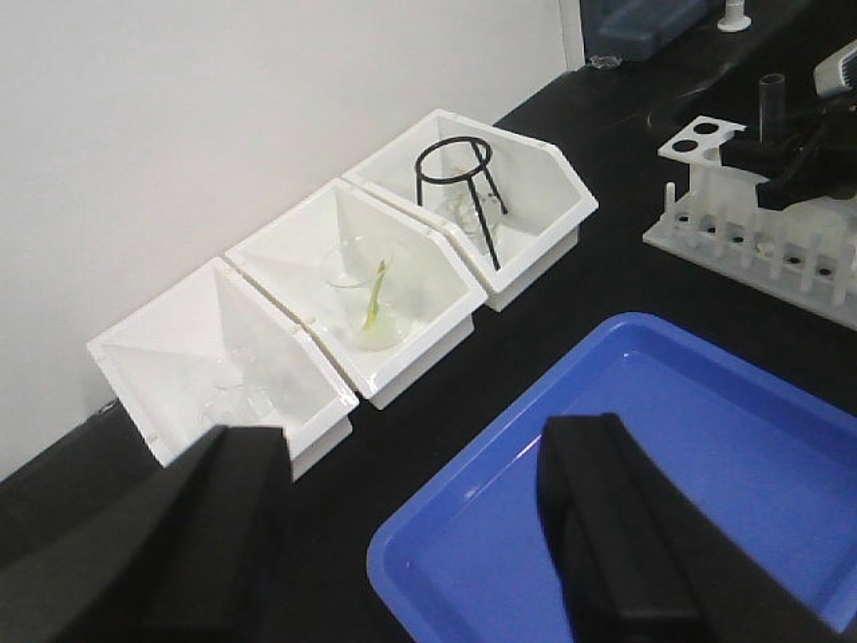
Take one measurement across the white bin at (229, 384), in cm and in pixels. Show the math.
Real size ≈ 15.4 cm
Opposite edges: (146, 440), (305, 334)
Apparent size = √((305 − 146)² + (440 − 334)²) = 191 px
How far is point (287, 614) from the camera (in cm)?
52.1
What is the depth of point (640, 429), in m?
0.552
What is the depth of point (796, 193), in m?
0.487
